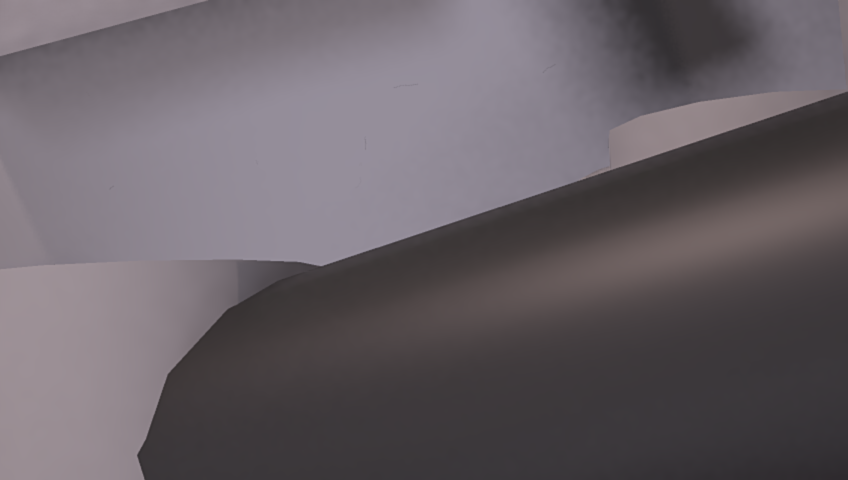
Taking pixel (677, 139) as the reference, pixel (601, 161) is farther away by 21.5 cm.
The camera's distance to pixel (187, 372) comes out to 23.0 cm.
The vector from pixel (187, 372) to pixel (677, 139) has a length of 18.8 cm.
In this image, the depth of pixel (149, 7) is roughly 52.8 cm.
The camera depth at pixel (473, 200) is 53.8 cm.
Pixel (209, 21) appears at a camera distance of 54.1 cm.
